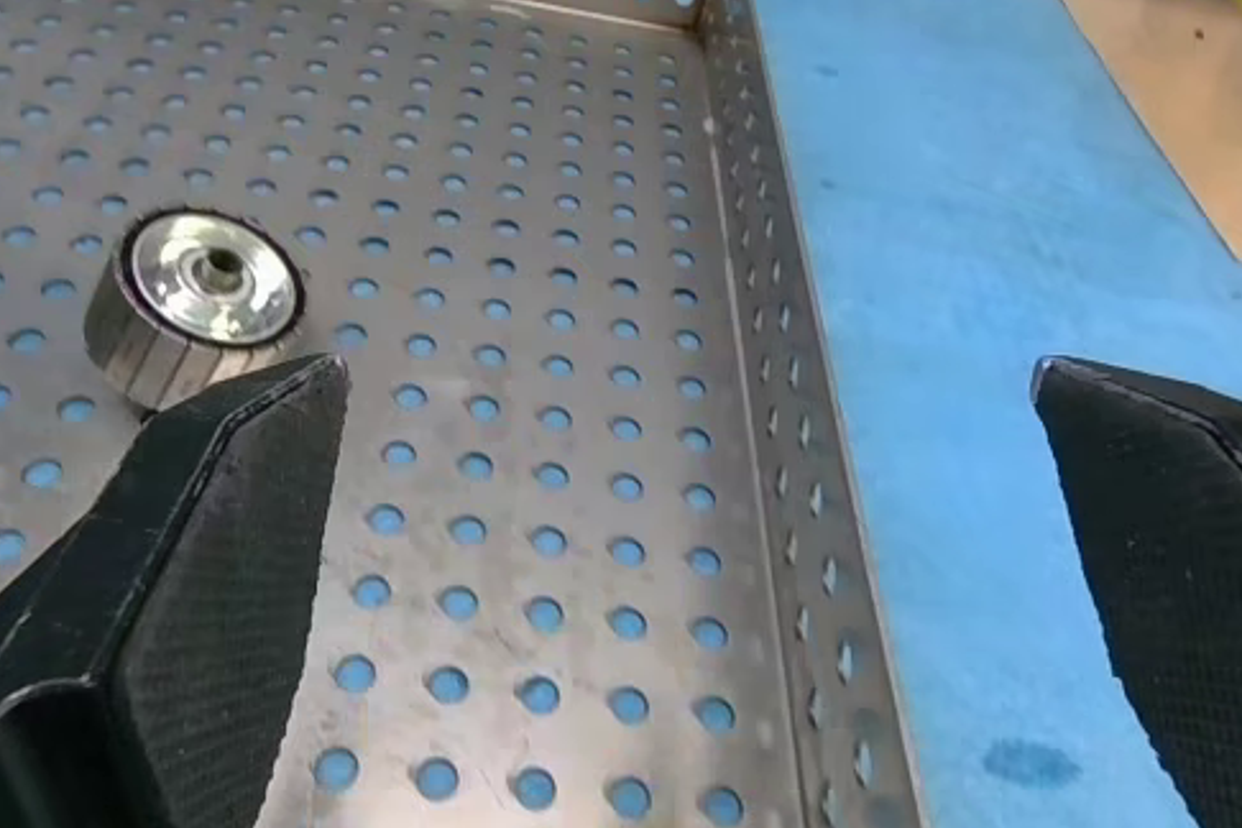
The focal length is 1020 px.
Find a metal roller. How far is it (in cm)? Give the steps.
Position in the image: (198, 300)
Opposite edges: (86, 342), (286, 256)
Apparent size = √((286 − 86)² + (342 − 256)²) = 218 px
Actual size ≈ 3.8 cm
Distance = focal length × actual size / apparent size = 1020 × 3.8 / 218 = 17.8 cm
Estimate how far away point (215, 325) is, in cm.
17.4
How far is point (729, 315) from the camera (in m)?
0.235
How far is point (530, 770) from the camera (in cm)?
15.2
